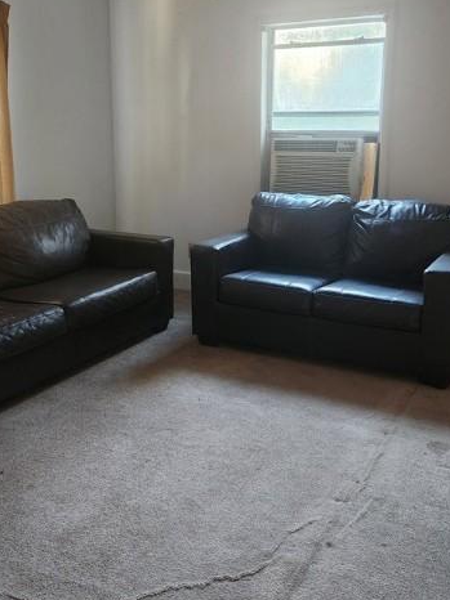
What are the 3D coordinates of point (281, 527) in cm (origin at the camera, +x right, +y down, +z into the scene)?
(19, 75, 219)

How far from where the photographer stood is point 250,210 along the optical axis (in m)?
4.45

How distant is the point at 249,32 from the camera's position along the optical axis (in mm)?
4350

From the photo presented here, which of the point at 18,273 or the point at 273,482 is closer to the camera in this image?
the point at 273,482

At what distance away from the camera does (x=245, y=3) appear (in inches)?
169

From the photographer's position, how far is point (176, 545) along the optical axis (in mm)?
2094

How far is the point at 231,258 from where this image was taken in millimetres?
3843

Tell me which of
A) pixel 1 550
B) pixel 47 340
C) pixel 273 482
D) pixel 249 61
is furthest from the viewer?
pixel 249 61

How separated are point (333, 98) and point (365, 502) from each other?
9.47ft

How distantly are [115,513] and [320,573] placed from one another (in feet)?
2.38

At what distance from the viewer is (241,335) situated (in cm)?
375

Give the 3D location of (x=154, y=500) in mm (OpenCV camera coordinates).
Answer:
(-259, 716, 2329)

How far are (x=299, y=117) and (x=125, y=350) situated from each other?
6.84ft

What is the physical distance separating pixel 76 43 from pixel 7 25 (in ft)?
2.62

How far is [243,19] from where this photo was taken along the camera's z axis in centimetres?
435

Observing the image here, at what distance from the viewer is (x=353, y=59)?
414 cm

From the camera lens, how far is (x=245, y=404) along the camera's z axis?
10.1 feet

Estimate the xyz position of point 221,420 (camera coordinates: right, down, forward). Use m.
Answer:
(-0.02, 0.55, 2.94)

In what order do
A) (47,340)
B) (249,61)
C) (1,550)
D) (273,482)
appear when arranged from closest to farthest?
(1,550)
(273,482)
(47,340)
(249,61)

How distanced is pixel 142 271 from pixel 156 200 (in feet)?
4.46

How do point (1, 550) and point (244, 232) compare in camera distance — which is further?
point (244, 232)

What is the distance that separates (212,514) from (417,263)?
80.8 inches
